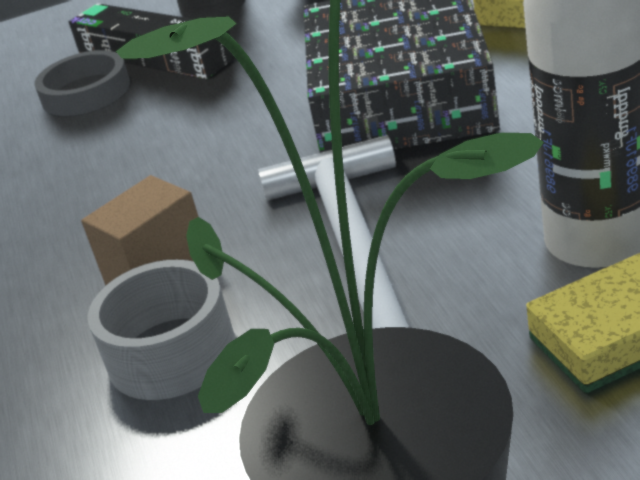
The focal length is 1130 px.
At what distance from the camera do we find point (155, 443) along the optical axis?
0.721m

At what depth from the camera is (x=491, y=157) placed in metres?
0.413

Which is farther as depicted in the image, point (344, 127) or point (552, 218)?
point (344, 127)

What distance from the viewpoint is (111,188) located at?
0.992 metres

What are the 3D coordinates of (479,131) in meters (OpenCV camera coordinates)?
(0.134, -0.091, 0.949)

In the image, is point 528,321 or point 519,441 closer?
point 519,441

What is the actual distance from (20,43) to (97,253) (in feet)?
1.785

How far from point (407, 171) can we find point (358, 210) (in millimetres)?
89

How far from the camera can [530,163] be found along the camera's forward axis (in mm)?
901

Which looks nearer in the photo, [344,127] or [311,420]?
[311,420]

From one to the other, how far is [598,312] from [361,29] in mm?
413

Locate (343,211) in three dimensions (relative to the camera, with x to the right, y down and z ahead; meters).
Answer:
(0.010, -0.012, 0.467)

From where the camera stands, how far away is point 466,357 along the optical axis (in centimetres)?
55.7

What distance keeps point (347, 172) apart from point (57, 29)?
54.8 centimetres

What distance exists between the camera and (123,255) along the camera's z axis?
811 millimetres

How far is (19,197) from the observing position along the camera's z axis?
3.313ft

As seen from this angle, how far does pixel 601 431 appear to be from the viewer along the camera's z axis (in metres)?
0.659
